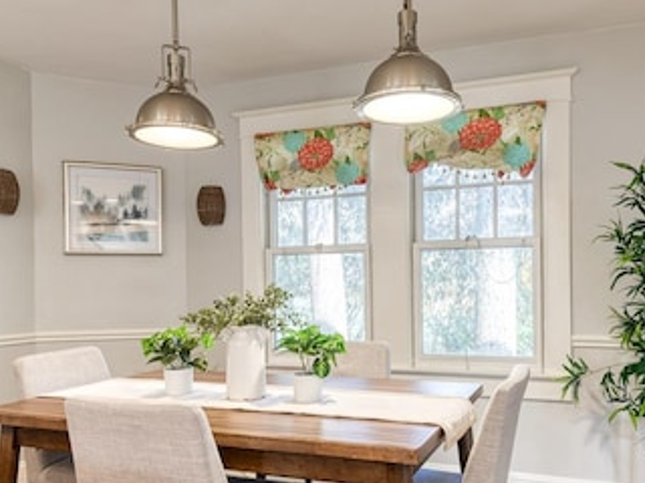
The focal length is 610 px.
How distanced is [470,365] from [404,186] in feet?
3.52

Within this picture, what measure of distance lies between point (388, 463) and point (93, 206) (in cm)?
293

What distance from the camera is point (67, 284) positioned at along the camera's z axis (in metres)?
3.81

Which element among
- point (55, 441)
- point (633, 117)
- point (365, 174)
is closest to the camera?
point (55, 441)

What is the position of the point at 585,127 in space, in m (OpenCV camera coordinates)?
(1.34, -0.57, 3.06)

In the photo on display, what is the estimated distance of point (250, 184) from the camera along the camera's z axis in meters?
3.86

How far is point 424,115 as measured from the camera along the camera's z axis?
84.2 inches

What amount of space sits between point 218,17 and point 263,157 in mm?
958

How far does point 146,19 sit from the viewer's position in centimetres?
309

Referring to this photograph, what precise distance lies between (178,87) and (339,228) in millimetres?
1505

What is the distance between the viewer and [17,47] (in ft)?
11.4

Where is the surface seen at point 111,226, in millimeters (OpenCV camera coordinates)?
(-1304, -79, 3898)

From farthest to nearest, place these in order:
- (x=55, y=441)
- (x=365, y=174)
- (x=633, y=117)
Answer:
(x=365, y=174) → (x=633, y=117) → (x=55, y=441)

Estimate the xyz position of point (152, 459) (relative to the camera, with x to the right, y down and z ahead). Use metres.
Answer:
(-0.43, 0.56, 1.53)

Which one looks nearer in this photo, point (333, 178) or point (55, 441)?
point (55, 441)

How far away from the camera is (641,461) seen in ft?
9.27

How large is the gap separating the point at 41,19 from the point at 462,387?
2.62 m

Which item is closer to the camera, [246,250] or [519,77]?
[519,77]

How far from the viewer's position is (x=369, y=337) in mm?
3500

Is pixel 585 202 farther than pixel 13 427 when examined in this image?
Yes

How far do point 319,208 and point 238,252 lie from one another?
1.96ft

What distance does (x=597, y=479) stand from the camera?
9.52ft

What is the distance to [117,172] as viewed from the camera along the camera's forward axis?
3933 millimetres
